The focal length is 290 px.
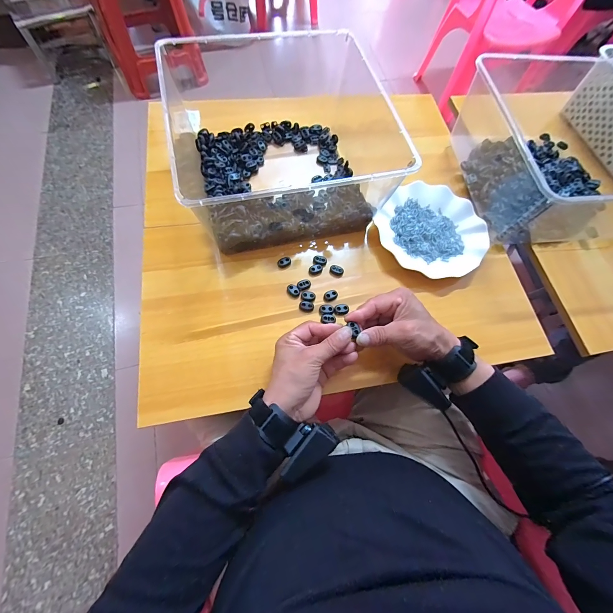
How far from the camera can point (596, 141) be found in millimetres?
609

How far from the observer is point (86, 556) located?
0.679 meters

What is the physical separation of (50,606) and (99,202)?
1.150 metres

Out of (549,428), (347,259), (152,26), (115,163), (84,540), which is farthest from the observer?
(152,26)

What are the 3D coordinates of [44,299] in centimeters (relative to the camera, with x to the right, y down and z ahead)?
(-82.8, -2.3, 91.5)

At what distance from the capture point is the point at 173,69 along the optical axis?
1.245m

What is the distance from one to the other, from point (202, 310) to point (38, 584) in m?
0.809

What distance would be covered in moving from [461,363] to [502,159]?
1.474 feet

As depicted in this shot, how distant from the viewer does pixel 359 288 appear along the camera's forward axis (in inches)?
17.80

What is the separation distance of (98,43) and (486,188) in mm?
1851

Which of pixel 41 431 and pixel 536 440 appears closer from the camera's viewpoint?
pixel 536 440

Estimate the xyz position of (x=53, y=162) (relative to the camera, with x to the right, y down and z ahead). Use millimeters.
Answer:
(-994, -565, 1139)

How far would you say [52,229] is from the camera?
1012mm

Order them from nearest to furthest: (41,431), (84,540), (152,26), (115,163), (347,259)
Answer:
(347,259)
(84,540)
(41,431)
(115,163)
(152,26)

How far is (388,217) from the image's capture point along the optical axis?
1.606 ft

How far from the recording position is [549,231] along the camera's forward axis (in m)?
0.514

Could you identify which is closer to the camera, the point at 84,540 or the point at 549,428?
the point at 549,428

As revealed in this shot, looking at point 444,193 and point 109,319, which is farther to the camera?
point 109,319

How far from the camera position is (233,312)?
419 millimetres

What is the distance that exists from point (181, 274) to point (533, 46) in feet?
5.539

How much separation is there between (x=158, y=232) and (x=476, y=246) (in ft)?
1.699

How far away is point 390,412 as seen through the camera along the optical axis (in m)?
0.456

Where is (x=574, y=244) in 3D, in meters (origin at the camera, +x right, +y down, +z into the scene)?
(0.492, -0.114, 0.532)
